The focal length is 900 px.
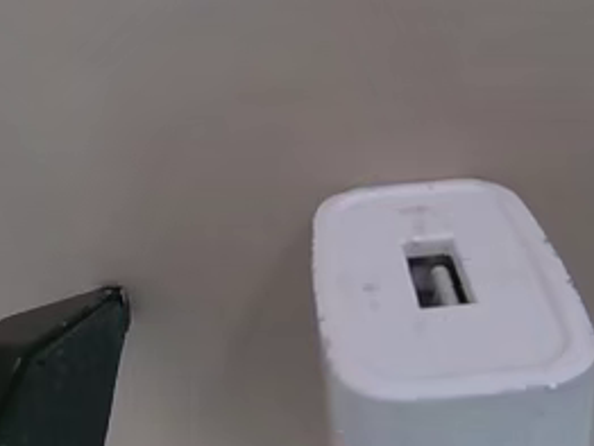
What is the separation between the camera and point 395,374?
0.074 metres

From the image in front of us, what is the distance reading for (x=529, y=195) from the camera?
97 mm

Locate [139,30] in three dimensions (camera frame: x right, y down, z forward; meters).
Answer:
(-0.015, -0.018, 0.085)

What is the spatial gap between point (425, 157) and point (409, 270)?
0.054ft

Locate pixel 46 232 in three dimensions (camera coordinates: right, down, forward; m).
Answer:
(-0.026, 0.001, 0.096)

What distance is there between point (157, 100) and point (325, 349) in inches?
1.18

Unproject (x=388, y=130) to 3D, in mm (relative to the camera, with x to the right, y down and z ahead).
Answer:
(9, -9, 91)

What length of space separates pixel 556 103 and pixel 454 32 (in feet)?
0.043

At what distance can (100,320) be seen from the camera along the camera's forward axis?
9.3 centimetres

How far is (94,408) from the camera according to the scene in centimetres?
9.2

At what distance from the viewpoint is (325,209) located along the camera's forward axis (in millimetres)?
92

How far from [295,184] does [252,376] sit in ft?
0.083

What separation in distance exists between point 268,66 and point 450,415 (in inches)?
1.46

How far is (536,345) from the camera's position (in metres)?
0.075

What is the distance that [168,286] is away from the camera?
0.100 metres

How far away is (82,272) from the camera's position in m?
0.099

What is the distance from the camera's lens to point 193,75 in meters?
0.087
